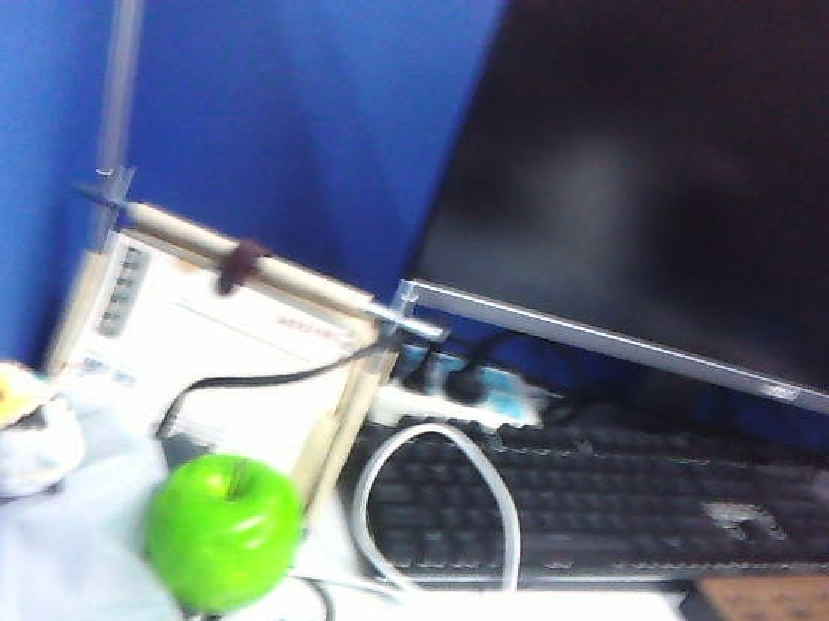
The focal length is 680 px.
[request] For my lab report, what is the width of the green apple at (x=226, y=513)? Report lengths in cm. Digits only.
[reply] 7.7
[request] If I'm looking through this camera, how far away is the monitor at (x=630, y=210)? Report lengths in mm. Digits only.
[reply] 450
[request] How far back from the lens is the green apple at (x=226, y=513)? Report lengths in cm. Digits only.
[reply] 33.8
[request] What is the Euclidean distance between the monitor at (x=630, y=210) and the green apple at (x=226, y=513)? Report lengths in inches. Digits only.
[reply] 12.6
